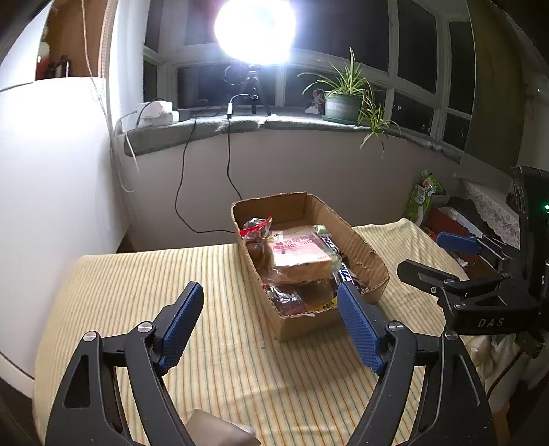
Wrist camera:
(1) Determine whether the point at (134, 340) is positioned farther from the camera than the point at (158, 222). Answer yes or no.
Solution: no
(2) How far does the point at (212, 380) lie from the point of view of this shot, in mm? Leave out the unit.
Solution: 184
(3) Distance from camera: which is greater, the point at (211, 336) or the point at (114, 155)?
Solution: point at (114, 155)
